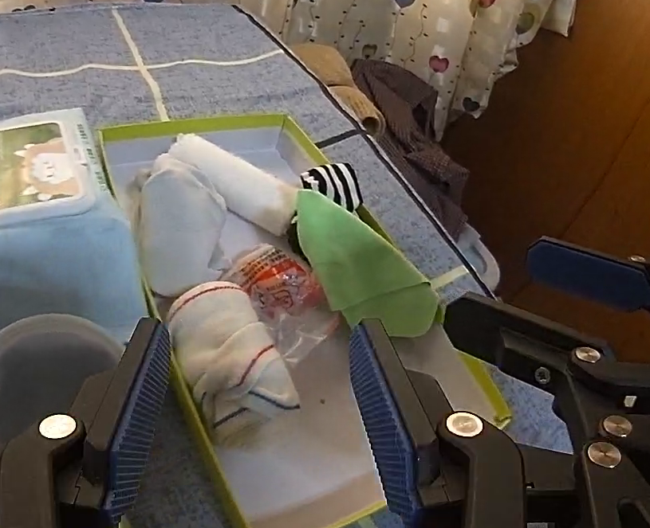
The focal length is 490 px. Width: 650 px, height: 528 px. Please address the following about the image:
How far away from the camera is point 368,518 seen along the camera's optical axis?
22.0 cm

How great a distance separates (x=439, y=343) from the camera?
288 millimetres

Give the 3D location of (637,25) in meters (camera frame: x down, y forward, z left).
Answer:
(-0.416, 0.705, -0.611)

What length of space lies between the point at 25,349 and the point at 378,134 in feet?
1.74

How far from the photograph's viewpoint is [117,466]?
7.3 centimetres

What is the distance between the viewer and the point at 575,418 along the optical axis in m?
0.10

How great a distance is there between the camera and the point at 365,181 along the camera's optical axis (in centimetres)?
39.1

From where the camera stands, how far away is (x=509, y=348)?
0.422ft

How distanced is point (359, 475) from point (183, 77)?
37.6 centimetres

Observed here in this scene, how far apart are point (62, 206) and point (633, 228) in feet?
3.18

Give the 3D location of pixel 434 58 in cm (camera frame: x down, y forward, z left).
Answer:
(-40.8, 91.7, -23.2)

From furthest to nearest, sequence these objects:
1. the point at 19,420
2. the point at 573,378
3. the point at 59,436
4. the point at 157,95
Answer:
the point at 157,95, the point at 19,420, the point at 573,378, the point at 59,436

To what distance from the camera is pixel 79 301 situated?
0.662ft

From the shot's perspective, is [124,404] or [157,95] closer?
[124,404]

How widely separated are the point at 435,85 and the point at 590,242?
1.526 feet

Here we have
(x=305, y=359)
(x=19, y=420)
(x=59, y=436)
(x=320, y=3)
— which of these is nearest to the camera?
(x=59, y=436)

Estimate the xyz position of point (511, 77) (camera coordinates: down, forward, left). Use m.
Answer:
(-0.385, 0.949, -0.414)

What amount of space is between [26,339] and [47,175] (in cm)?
8.7

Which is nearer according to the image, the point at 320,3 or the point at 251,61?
the point at 251,61

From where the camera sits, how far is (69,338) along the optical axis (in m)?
0.18

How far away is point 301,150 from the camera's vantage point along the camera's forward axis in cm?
36.9

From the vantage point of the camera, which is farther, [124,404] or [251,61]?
[251,61]

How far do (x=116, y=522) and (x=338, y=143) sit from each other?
14.78 inches
